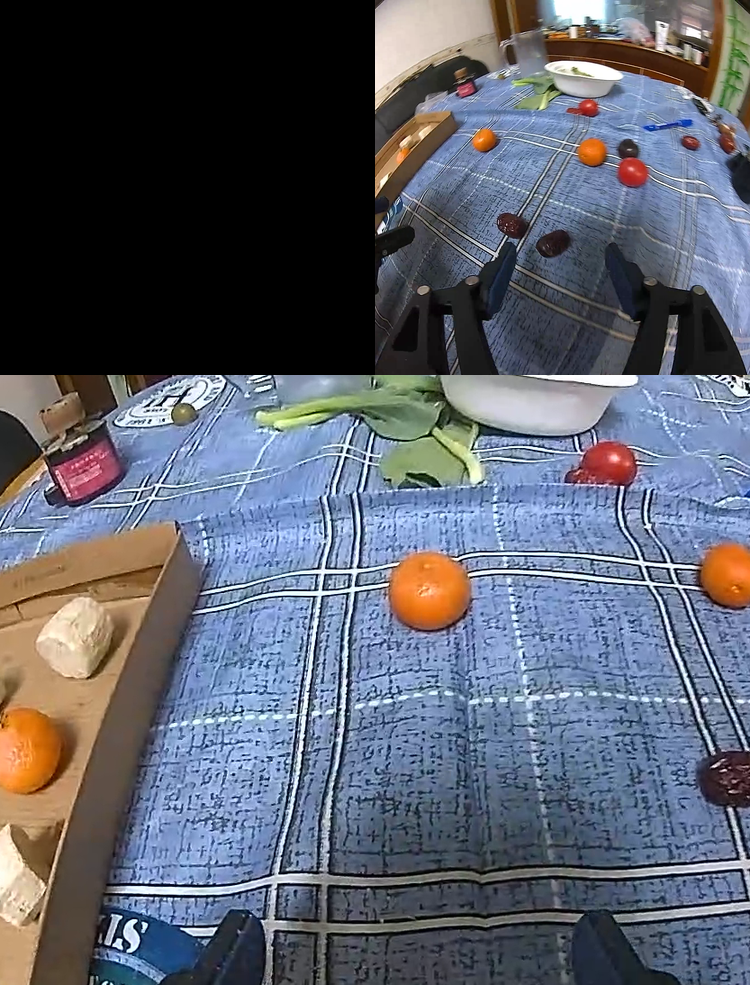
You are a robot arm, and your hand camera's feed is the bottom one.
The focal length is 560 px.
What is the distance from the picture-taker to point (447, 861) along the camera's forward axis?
16.0cm

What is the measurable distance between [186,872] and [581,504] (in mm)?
260

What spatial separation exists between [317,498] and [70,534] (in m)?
0.199

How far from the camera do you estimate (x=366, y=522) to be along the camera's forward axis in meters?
0.286

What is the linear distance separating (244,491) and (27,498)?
9.66 inches

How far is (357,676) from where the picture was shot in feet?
0.706

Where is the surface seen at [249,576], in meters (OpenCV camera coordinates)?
(-0.064, -0.054, 0.275)

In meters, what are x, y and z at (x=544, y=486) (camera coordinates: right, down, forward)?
(0.087, -0.106, 0.274)

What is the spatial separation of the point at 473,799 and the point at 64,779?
0.164m

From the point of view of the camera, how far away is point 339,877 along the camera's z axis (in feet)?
0.527

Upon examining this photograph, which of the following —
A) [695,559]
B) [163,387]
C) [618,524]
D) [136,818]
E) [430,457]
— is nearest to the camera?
[136,818]

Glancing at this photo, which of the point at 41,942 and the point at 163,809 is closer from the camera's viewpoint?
the point at 41,942

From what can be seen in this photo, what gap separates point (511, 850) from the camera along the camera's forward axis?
0.159m

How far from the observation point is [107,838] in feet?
0.562

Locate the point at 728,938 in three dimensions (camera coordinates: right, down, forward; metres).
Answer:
(0.107, 0.074, 0.129)

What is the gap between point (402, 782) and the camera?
180mm

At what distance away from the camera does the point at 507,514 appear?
0.280 metres

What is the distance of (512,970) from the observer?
0.134 meters

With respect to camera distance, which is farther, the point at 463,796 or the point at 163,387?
the point at 163,387

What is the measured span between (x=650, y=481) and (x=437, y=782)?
9.68 inches

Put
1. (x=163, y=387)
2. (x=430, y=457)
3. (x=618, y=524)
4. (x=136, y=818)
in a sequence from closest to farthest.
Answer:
(x=136, y=818), (x=618, y=524), (x=430, y=457), (x=163, y=387)

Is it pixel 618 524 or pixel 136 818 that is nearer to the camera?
pixel 136 818

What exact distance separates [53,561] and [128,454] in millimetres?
228
